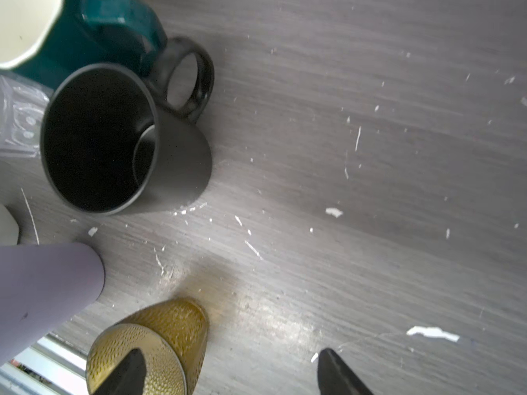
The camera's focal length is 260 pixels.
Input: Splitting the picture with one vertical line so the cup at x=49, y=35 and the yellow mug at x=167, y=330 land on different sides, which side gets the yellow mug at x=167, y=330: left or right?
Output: right
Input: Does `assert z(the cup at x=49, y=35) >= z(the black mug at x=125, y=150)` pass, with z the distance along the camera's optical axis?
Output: no
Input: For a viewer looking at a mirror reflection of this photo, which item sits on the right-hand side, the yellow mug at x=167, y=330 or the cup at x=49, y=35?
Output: the cup
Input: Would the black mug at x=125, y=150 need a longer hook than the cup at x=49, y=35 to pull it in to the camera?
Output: yes
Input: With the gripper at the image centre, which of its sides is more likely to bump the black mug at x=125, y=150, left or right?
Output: left
